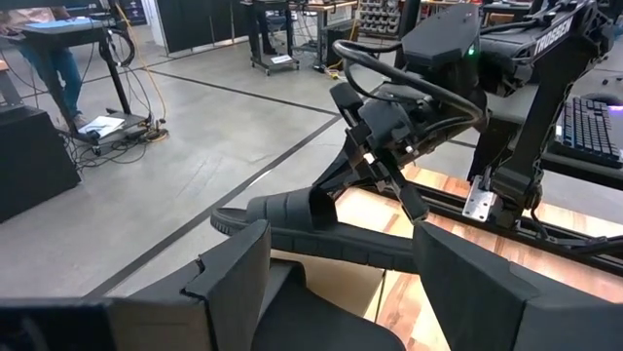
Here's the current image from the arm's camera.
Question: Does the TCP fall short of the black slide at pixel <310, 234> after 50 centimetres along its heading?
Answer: no

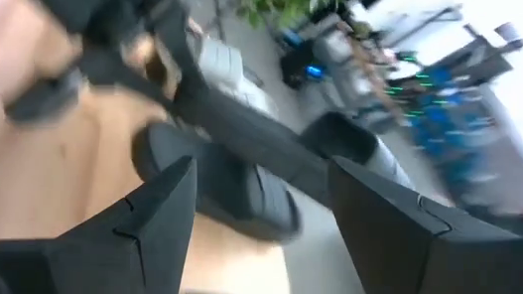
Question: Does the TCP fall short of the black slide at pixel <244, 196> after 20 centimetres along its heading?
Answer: yes

